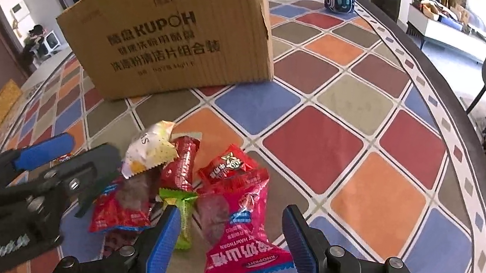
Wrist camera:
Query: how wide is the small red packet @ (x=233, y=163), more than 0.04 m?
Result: No.
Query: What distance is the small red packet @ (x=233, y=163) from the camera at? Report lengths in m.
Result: It's about 0.159 m away.
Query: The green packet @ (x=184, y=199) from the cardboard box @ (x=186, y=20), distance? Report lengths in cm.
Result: About 15.2 cm, straight-line.
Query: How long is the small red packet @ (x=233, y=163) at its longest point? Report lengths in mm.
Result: Around 40 mm long.
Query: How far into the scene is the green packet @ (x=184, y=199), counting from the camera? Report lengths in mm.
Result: That's 150 mm.
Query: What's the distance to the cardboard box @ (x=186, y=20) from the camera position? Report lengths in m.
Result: 0.165 m, roughly.
